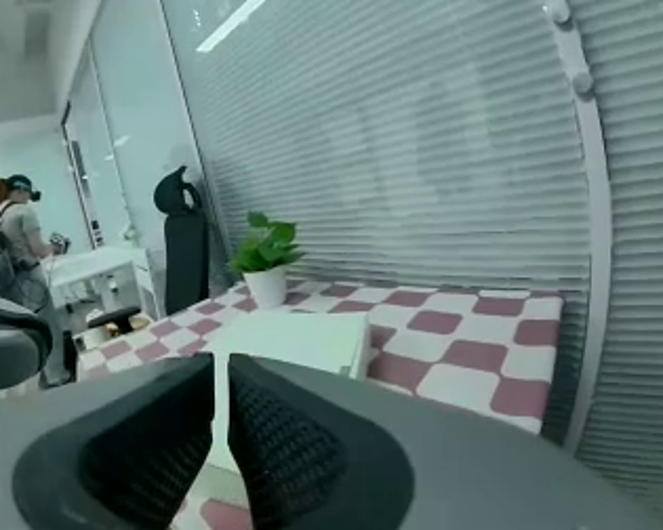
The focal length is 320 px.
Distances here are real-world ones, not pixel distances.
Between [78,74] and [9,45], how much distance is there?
1.680 metres

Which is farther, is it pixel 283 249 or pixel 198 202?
pixel 198 202

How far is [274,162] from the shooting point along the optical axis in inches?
34.57

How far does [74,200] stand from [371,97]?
148.17 inches

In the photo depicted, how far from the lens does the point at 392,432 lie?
0.227ft

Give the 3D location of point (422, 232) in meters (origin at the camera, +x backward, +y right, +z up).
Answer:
(-0.708, 0.194, 0.065)

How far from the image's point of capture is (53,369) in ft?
5.120

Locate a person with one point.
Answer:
(11, 228)

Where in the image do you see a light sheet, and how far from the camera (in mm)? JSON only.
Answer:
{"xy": [289, 339], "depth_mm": 504}

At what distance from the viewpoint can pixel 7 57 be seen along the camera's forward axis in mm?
1889

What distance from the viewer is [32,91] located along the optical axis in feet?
7.325

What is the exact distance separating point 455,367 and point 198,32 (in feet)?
3.810

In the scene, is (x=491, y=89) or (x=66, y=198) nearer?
(x=491, y=89)

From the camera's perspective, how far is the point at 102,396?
65 millimetres

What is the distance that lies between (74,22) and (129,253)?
193.3 centimetres

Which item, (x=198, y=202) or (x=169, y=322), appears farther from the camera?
(x=198, y=202)

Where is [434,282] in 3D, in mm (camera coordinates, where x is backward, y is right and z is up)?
(-733, 224, -41)

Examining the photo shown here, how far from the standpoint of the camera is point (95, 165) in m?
2.018

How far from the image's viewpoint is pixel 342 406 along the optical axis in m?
0.079
